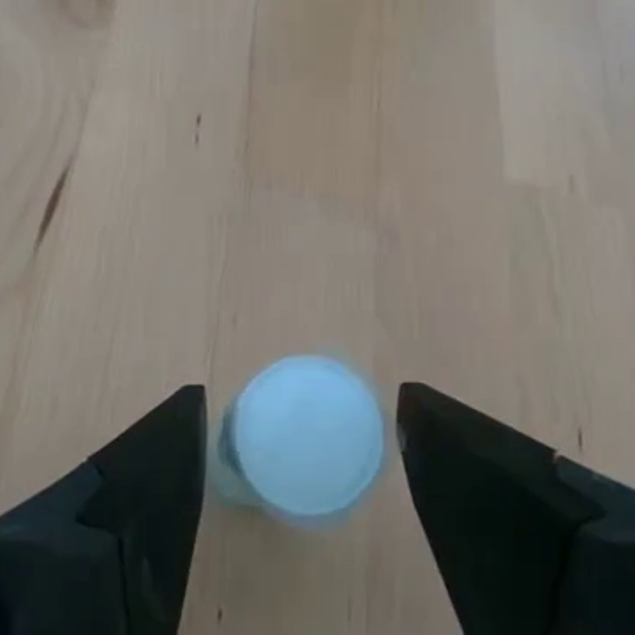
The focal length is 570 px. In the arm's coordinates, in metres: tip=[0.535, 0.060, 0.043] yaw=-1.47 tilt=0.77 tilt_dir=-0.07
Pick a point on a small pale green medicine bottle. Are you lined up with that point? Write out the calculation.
Small pale green medicine bottle: at (304, 436)
Spot straight below the gripper: (312, 409)
Offset right in the image ≈ -0.005 m
Offset up in the image ≈ -0.009 m
Image right, in the arm's axes = (cos(yaw), sin(yaw)) = (cos(-1.47), sin(-1.47)) = (0.101, -0.995)
Image up, in the arm's axes = (-sin(yaw), cos(yaw)) = (0.995, 0.101)
Move = offset right · image right + offset up · image up = -0.005 · (0.101, -0.995) + (-0.009) · (0.995, 0.101) = (-0.009, 0.004) m
New position = tip + move = (0.535, 0.060) + (-0.009, 0.004) = (0.526, 0.064) m
Distance to move = √((-0.009)² + 0.004²) = 0.010 m
Lined up (within 0.02 m)? 0.010 < 0.02, so yes
